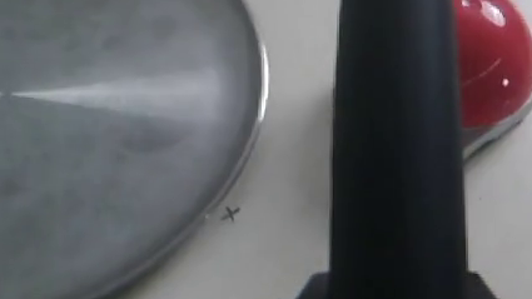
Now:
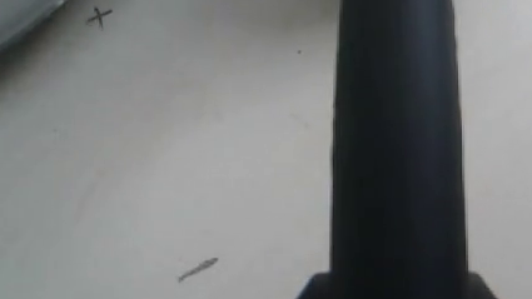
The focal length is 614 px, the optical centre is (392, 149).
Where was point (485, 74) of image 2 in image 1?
[520, 243]
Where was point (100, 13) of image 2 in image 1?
[231, 211]
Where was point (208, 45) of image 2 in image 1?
[313, 233]
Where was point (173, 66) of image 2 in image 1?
[289, 252]
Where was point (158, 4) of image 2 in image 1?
[273, 202]
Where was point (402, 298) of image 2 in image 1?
on the gripper
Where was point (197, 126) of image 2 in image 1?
out of view
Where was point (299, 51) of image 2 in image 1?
hidden
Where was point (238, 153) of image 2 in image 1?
out of view
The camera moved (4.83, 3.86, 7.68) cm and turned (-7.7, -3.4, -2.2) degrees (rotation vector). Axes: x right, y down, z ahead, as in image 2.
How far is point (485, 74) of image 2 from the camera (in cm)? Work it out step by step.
In image 1: (520, 243)
Lens distortion: small
With the camera's turn undone = (520, 243) rotated by (7.7, 3.4, 2.2) degrees = (555, 166)
Parallax in y = 166 - 74 = 92 px
Pixels from centre = 166 - 149 = 17 px
Depth = (focal length * move down - pixels from centre * move ahead) / parallax = (614 * 3.86 - 17 * 7.68) / 92 = (2370.04 - 130.56) / 92 = 2239.48 / 92 = 24.3 cm
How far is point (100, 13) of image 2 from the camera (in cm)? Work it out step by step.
In image 1: (231, 211)
Lens distortion: small
With the camera's turn undone = (231, 211) rotated by (7.7, 3.4, 2.2) degrees = (269, 123)
Parallax in x = 269 - 100 = 169 px
Pixels from centre = 269 - 392 = -123 px
Depth = (focal length * move right - pixels from centre * move ahead) / parallax = (614 * 4.83 - (-123) * 7.68) / 169 = (2965.62 - (-944.64)) / 169 = 3910.26 / 169 = 23.1 cm
